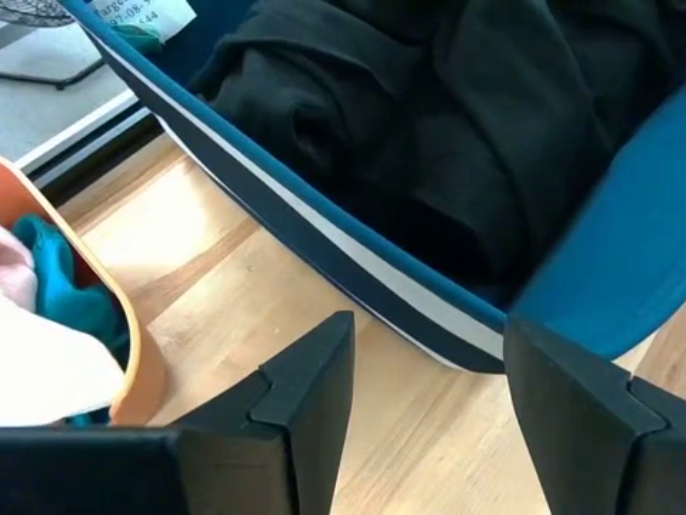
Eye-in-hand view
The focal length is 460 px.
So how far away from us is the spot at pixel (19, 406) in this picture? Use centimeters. 18.3 cm.
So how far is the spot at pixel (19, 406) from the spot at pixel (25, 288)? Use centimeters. 5.3 cm.
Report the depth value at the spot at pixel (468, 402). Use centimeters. 25.0 cm.
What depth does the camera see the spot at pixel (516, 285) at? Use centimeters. 23.9 cm.
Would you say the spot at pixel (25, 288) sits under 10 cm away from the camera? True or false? False.
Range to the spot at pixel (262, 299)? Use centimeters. 27.5 cm.
